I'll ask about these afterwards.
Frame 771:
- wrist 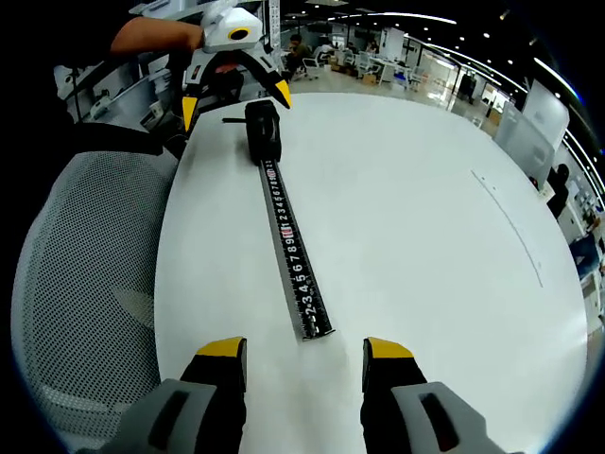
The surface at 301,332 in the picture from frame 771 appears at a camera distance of 15 cm.
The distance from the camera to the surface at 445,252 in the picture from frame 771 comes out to 20 cm.
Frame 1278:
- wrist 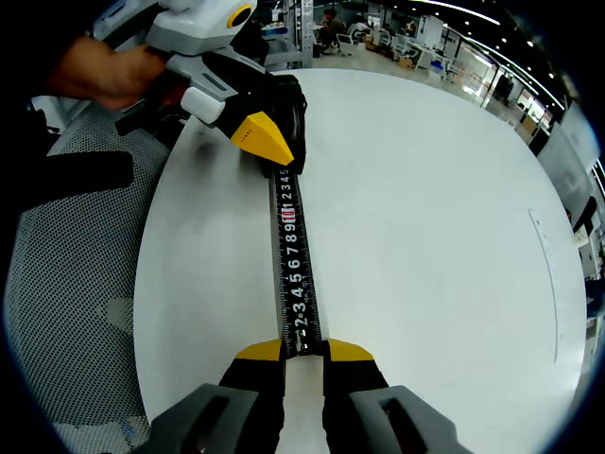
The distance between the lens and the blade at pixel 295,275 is 13 cm.
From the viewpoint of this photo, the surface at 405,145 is 21 cm away.
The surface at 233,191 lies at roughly 17 cm from the camera.
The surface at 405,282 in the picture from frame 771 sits 18 cm from the camera.
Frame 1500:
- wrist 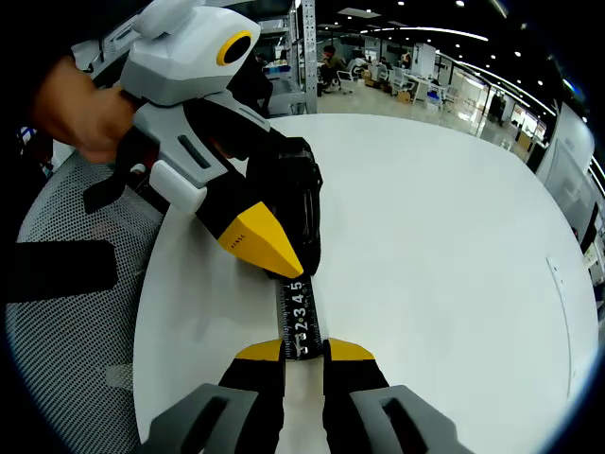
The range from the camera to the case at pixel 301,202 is 13 cm.
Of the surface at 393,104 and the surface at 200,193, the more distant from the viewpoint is the surface at 393,104.
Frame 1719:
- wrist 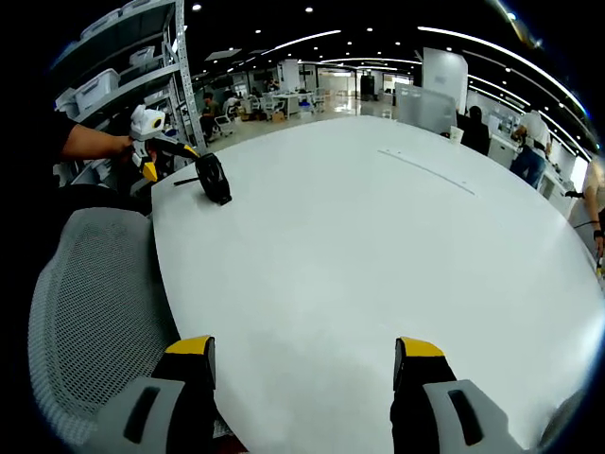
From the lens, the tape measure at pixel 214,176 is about 34 cm away.
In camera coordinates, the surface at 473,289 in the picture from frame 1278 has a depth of 14 cm.
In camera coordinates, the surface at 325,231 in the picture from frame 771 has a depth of 21 cm.
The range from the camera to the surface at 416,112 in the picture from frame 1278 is 25 cm.
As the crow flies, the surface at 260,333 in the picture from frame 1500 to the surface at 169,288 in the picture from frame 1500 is 9 cm.
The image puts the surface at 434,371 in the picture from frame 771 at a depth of 13 cm.
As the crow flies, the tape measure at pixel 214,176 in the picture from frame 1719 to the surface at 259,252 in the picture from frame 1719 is 20 cm.
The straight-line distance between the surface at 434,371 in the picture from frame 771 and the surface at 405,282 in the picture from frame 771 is 10 cm.
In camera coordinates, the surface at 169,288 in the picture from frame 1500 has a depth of 14 cm.
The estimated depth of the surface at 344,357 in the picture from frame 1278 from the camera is 8 cm.
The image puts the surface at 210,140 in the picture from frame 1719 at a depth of 320 cm.
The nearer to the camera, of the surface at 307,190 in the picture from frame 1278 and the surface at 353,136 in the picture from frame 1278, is the surface at 307,190 in the picture from frame 1278.
